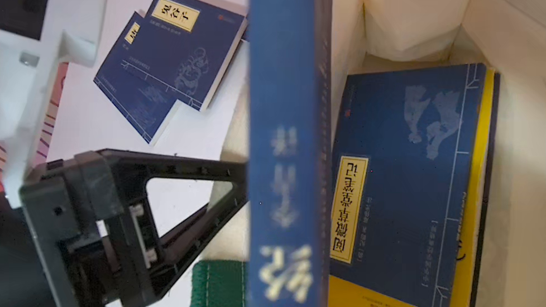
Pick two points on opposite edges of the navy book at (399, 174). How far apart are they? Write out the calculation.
True size ≈ 18.4 cm
Edge pixels: (380, 293), (417, 69)
Size in pixels = √((417 − 380)² + (293 − 69)²) = 227 px
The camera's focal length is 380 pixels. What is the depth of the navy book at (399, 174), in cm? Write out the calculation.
Distance = focal length × true size / size in pixels = 380 × 18.4 / 227 = 30.8 cm
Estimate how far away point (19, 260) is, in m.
0.153
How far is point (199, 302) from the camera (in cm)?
20.7
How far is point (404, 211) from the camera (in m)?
0.314
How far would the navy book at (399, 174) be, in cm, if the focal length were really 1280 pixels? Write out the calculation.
Distance = focal length × true size / size in pixels = 1280 × 18.4 / 227 = 103.8 cm
